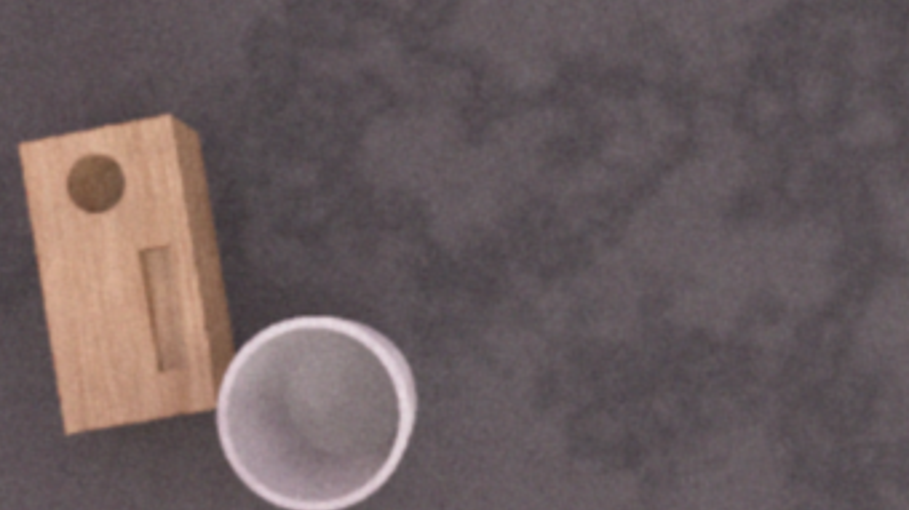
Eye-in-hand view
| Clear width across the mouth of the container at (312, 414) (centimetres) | 3.7 |
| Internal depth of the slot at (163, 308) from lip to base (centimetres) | 0.4 |
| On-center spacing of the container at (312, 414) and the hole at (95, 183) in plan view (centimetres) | 8.2 |
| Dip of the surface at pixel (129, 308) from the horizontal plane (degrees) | 0 |
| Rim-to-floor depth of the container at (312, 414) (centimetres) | 4.3 |
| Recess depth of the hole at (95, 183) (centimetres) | 1.6 |
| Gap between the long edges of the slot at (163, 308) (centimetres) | 0.8 |
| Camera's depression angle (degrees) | 85 |
